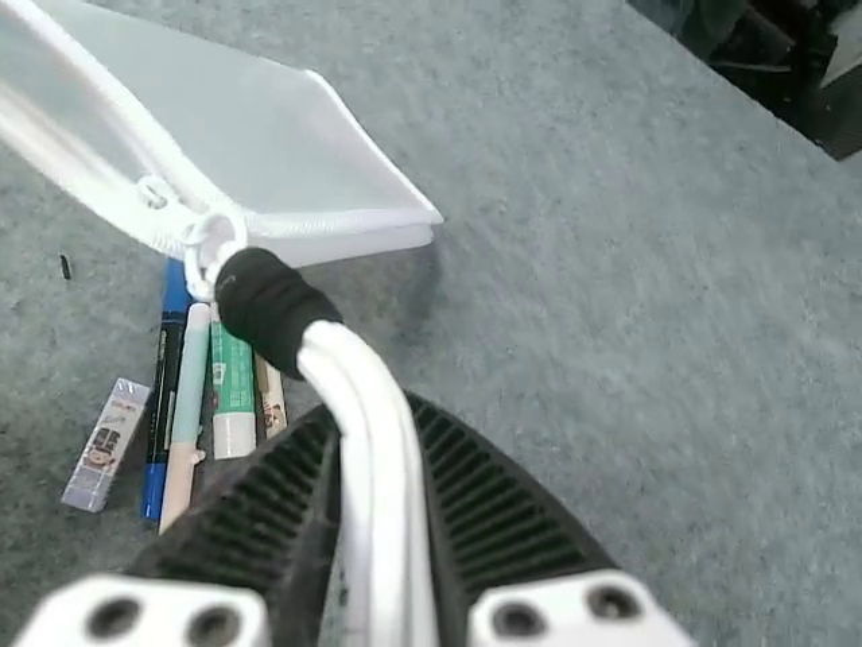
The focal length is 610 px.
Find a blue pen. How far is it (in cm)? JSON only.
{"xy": [164, 392], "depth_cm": 29.1}
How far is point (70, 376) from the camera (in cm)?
29.1
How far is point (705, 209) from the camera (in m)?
0.415
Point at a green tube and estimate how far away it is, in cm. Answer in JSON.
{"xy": [232, 384], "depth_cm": 29.3}
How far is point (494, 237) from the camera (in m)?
0.368
